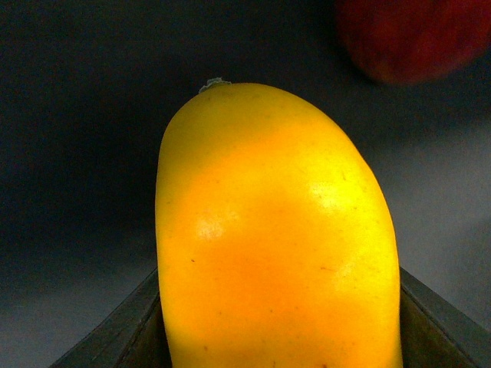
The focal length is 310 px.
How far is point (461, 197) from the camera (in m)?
0.17
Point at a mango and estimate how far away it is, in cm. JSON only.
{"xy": [276, 238], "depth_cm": 6.4}
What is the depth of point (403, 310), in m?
0.08
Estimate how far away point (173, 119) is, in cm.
8.1
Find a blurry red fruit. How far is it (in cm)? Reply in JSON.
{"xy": [414, 34], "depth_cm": 11.8}
